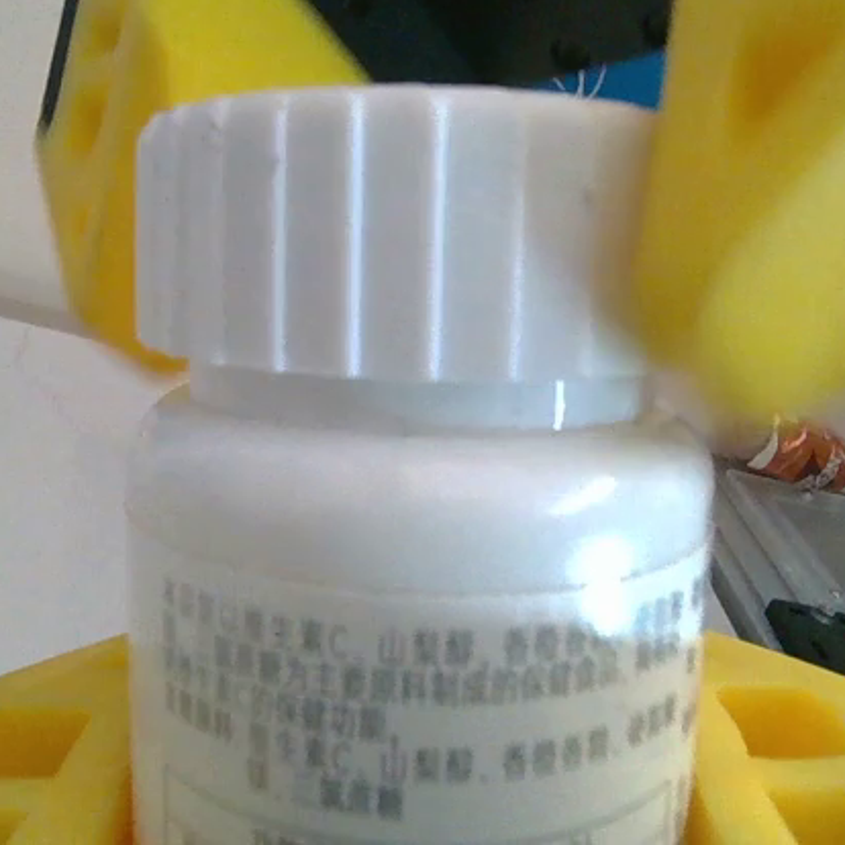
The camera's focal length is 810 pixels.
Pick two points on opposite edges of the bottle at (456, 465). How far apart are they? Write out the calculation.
Actual span ≈ 4.2 cm
Opposite edges: (133, 465), (711, 465)
Span in pixels = 711 − 133 = 578 px
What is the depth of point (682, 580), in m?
0.055
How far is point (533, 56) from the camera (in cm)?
13.1
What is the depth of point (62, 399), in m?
0.526
